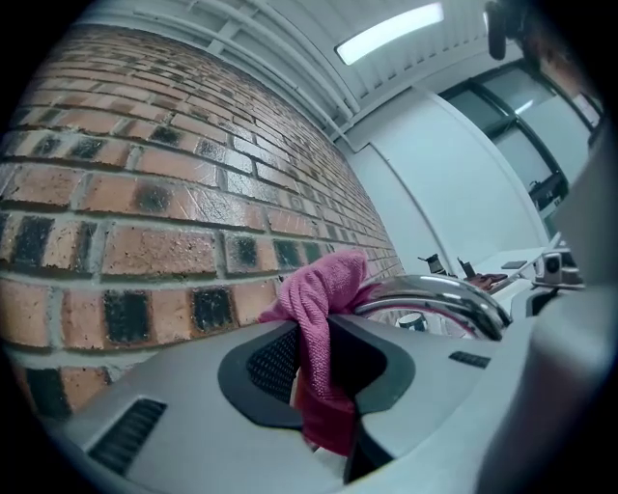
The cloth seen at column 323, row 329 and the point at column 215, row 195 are 20.4 cm apart.
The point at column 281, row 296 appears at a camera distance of 10.3 cm.
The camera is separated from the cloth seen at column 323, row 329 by 9.5 cm.
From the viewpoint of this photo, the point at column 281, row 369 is 7.6 cm away.
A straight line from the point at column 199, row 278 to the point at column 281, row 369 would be 11.3 cm long.
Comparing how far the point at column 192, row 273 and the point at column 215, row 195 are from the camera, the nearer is the point at column 192, row 273.
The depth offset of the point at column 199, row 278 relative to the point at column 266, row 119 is -29.3 cm.
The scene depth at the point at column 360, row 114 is 139.0 cm.
